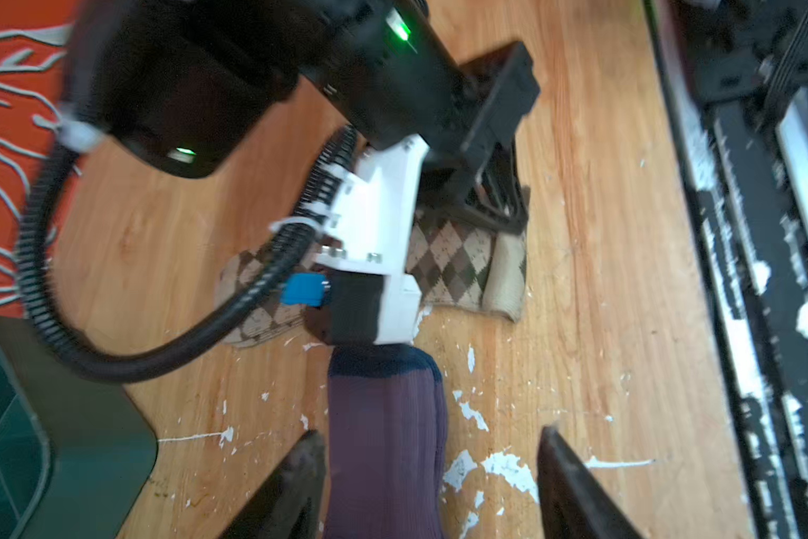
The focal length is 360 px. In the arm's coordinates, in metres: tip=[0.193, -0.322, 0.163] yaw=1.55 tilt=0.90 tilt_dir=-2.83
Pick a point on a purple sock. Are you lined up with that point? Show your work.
Purple sock: pixel (386, 393)
Spot straight below the gripper: (510, 416)
Offset right in the picture ≈ -0.079 m
Offset up in the picture ≈ 0.013 m
Picture right, in the arm's axes = (cos(yaw), sin(yaw)) = (cos(1.55), sin(1.55)) = (0.021, 1.000)
Picture up, in the arm's axes = (-sin(yaw), cos(yaw)) = (-1.000, 0.021)
Move = offset right × picture right + offset up × picture up = -0.079 × (0.021, 1.000) + 0.013 × (-1.000, 0.021) = (-0.015, -0.079) m
Target = tip + move = (0.193, -0.322) + (-0.015, -0.079) = (0.178, -0.401) m
Distance to move = √((-0.015)² + (-0.079)²) = 0.080 m
Lined up (within 0.02 m)? 0.080 ≥ 0.02, so no
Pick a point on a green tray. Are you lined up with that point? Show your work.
Green tray: pixel (45, 437)
Spot straight below the gripper: (510, 416)
Offset right in the picture ≈ -0.308 m
Offset up in the picture ≈ -0.012 m
Picture right, in the arm's axes = (cos(yaw), sin(yaw)) = (cos(1.55), sin(1.55)) = (0.021, 1.000)
Picture up, in the arm's axes = (-sin(yaw), cos(yaw)) = (-1.000, 0.021)
Move = offset right × picture right + offset up × picture up = -0.308 × (0.021, 1.000) + (-0.012) × (-1.000, 0.021) = (0.006, -0.308) m
Target = tip + move = (0.193, -0.322) + (0.006, -0.308) = (0.199, -0.630) m
Distance to move = √(0.006² + (-0.308)²) = 0.308 m
Lined up (within 0.02 m)? 0.308 ≥ 0.02, so no
